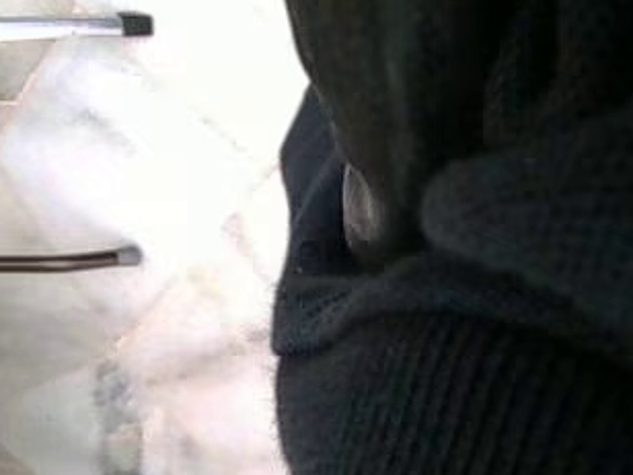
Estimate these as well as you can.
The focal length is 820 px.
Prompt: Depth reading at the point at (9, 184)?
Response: 111.8cm

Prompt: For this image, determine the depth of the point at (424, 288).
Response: 6.5cm

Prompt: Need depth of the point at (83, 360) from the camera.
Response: 118.8cm

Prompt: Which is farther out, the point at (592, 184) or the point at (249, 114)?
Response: the point at (249, 114)

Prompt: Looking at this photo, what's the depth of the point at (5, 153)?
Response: 110.2cm

